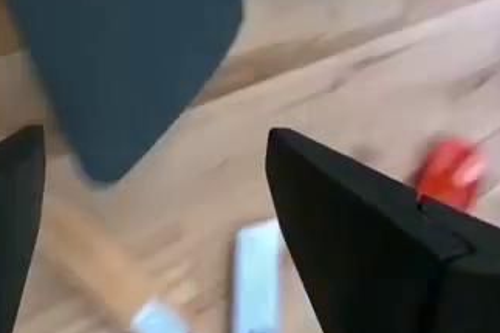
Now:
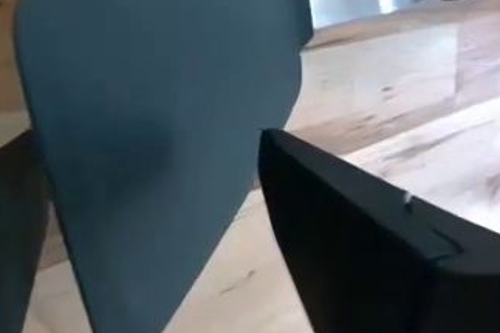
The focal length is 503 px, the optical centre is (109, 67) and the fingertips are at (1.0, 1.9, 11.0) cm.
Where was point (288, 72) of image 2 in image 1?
[225, 5]
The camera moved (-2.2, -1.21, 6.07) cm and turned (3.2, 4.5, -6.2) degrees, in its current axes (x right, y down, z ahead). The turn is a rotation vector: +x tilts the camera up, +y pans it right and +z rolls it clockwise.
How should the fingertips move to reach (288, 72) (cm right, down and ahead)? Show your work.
Same point in image 1: (225, 5)
Lens distortion: small
Corrected for the turn = (225, 5) rotated by (-3.2, -4.5, 6.2) degrees = (188, 45)
Shift in x = 188 − 288 = -100 px
Pixels from centre = 188 − 109 = 79 px
Depth = (focal length × move right − pixels from centre × move ahead) ÷ shift = (503 × (-2.2) − 79 × 6.07) ÷ (-100) = (-1106.6 − 479.53) ÷ (-100) = -1586.13 ÷ (-100) = 15.9 cm
Right of the camera = (x − centre x) × depth ÷ focal length = (288 − 109) × 15.9 ÷ 503 = 5.7 cm
Down from the camera = (y − centre y) × depth ÷ focal length = (72 − 67) × 15.9 ÷ 503 = 0.2 cm
From the fingertips = (right, down, depth) − fingertips = (5.7, 0.2, 15.9) − (1.0, 1.9, 11.0) = (4.7, -1.7, 4.9) cm
Between the fingers? no
